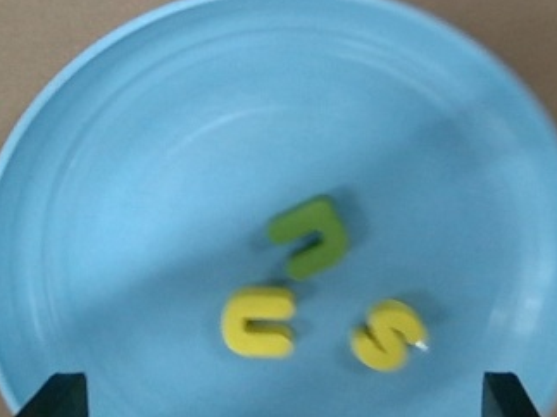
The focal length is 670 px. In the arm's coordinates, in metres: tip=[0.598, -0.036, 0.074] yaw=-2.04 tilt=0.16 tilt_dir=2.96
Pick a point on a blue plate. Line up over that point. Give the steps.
Blue plate: at (242, 102)
Spot straight below the gripper: (290, 273)
Offset right in the image: about -0.014 m
Offset up in the image: about 0.058 m
Image right, in the arm's axes = (cos(yaw), sin(yaw)) = (cos(-2.04), sin(-2.04)) = (-0.452, -0.892)
Image up, in the arm's axes = (-sin(yaw), cos(yaw)) = (0.892, -0.452)
Move = offset right * image right + offset up * image up = -0.014 * (-0.452, -0.892) + 0.058 * (0.892, -0.452) = (0.058, -0.014) m
Goal = tip + move = (0.598, -0.036) + (0.058, -0.014) = (0.656, -0.050) m
Distance to move = sqrt(0.058^2 + (-0.014)^2) = 0.060 m
Lined up before moving (within 0.02 m)? 0.060 >= 0.02, so no
